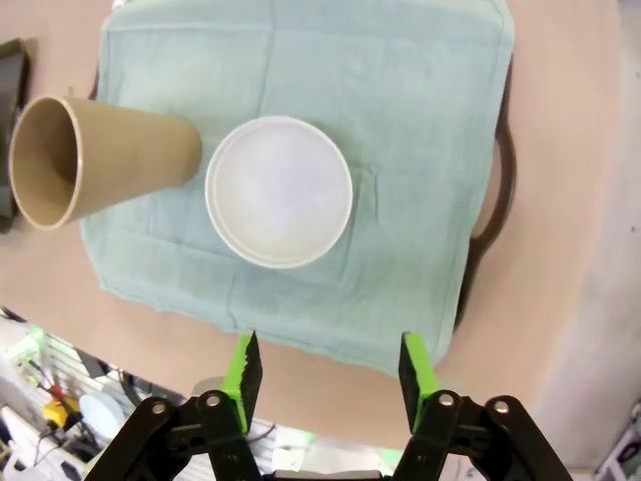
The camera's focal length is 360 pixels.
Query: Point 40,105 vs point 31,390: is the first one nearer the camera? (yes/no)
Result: yes
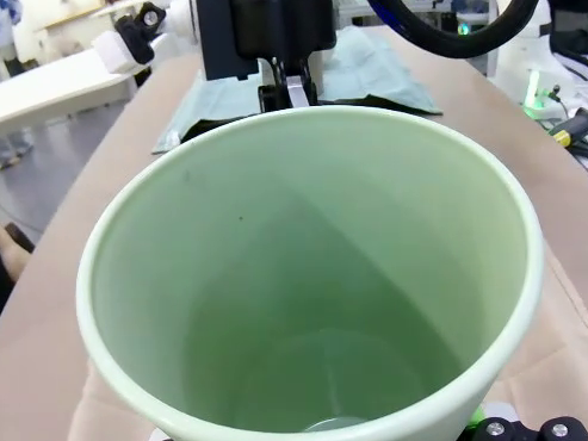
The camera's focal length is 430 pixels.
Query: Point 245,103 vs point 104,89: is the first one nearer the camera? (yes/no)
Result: yes
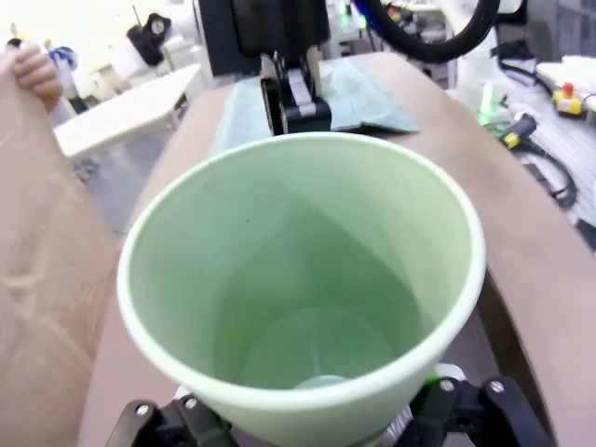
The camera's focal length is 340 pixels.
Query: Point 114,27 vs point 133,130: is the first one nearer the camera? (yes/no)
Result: no
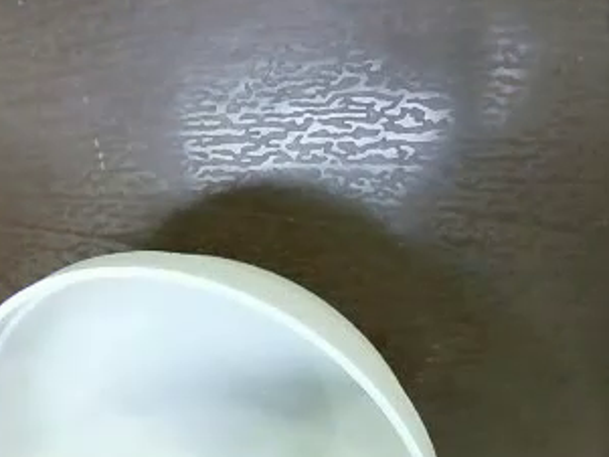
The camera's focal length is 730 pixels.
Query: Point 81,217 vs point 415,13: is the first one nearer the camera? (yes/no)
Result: no
